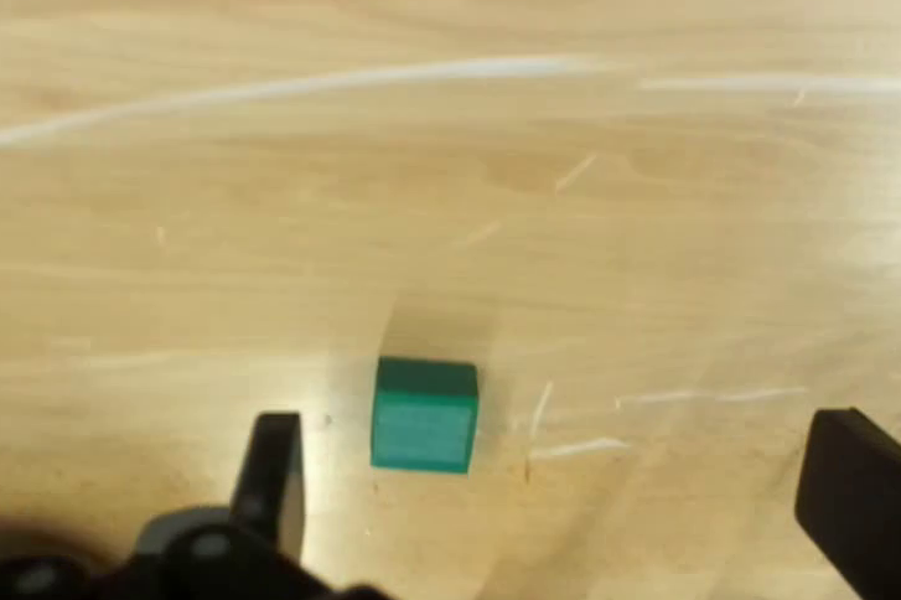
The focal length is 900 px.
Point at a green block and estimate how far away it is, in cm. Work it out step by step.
Position in the image: (424, 428)
Endpoints: (421, 471), (429, 359)
Apparent size = √((429 − 421)² + (471 − 359)²) = 112 px
Real size ≈ 4.4 cm
Depth = focal length × real size ÷ apparent size = 900 × 4.4 ÷ 112 = 35.4 cm
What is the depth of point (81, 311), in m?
0.35
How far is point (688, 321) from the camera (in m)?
0.35
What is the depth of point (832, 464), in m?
0.15
